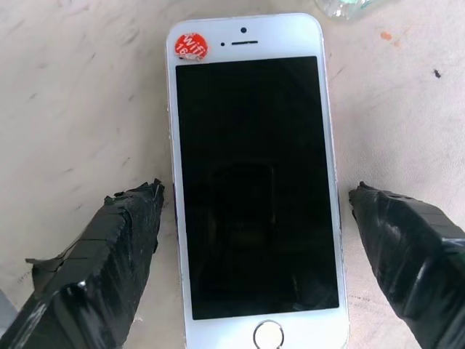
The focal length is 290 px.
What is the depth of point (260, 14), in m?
0.11
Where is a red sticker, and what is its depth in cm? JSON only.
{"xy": [191, 45], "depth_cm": 10.0}
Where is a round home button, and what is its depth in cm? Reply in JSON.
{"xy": [269, 334], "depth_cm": 9.3}
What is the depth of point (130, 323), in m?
0.07
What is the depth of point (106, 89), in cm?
10.9
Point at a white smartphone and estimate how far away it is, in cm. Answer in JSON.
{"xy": [221, 83], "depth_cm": 9.8}
